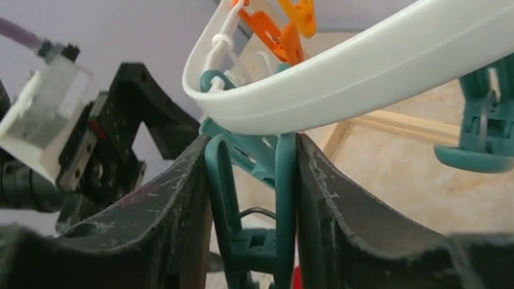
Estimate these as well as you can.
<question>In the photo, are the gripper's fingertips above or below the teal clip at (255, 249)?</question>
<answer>above</answer>
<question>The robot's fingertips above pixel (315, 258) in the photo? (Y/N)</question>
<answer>Y</answer>
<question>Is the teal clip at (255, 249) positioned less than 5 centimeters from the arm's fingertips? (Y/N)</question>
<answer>Y</answer>
